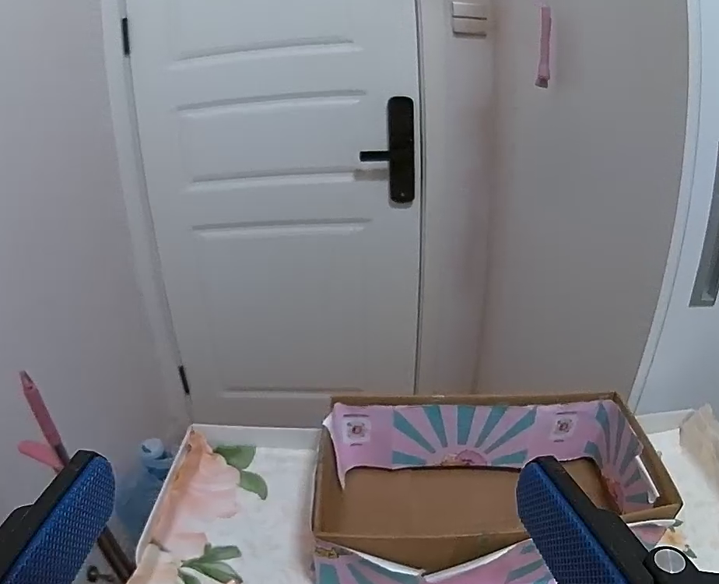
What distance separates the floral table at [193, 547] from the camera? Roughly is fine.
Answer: 401 mm
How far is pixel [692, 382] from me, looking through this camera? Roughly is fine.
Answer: 527 mm
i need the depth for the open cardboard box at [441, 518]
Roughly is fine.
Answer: 436 mm
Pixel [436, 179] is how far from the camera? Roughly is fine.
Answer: 1196 mm
